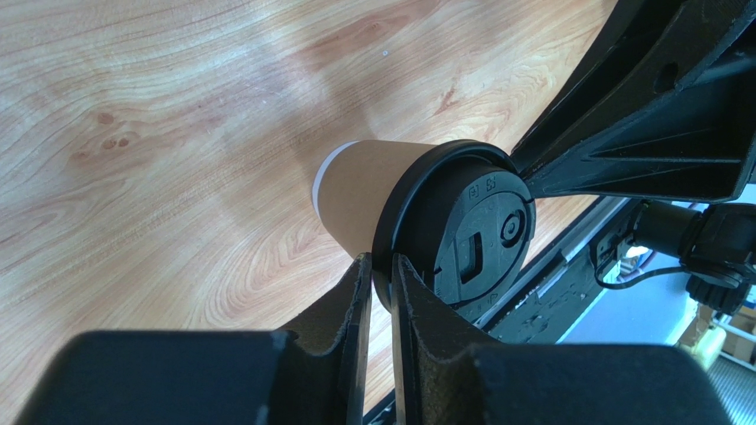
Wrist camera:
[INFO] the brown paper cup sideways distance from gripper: Left 9 millimeters
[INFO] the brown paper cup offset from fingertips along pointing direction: 55 millimeters
